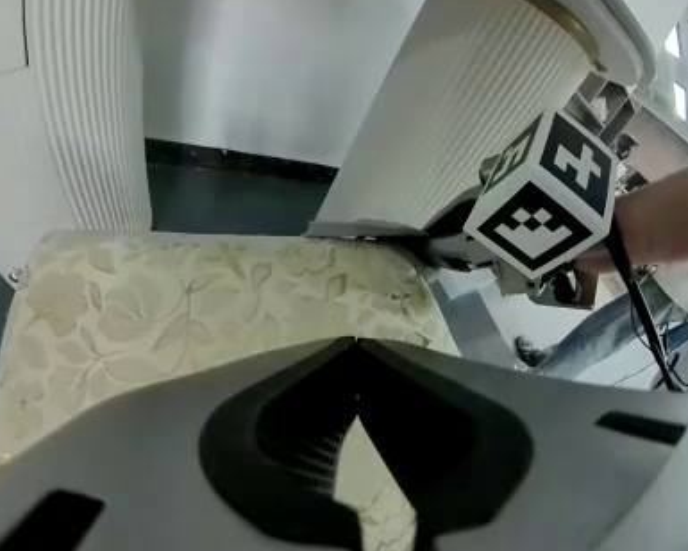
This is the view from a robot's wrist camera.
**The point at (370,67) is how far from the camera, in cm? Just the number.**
61.7

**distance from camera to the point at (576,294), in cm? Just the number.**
20.2

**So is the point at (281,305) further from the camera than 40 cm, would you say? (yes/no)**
no

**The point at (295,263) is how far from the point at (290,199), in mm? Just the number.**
728

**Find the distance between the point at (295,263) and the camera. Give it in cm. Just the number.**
21.5

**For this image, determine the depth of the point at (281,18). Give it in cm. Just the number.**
46.1

